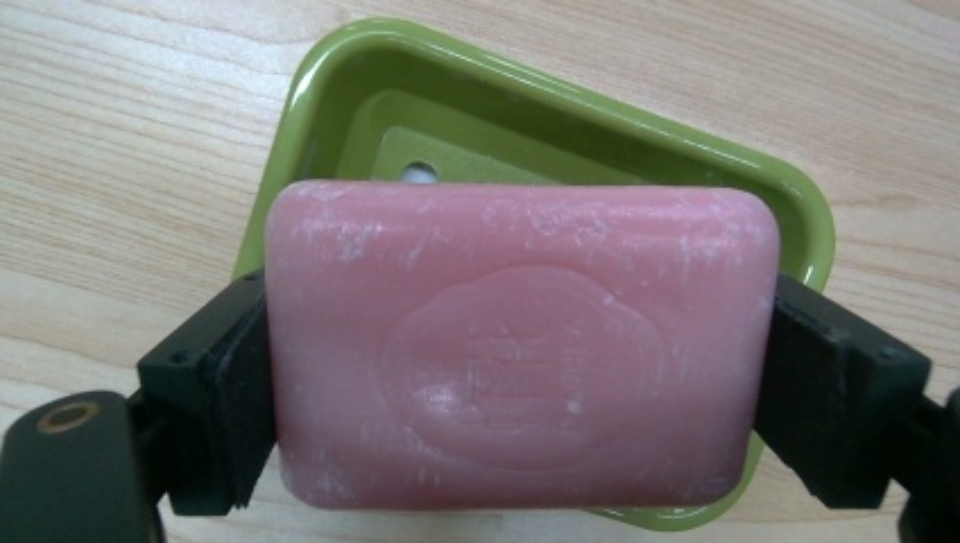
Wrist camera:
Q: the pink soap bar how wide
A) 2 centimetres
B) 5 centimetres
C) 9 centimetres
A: B
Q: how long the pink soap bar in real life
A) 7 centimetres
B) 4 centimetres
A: A
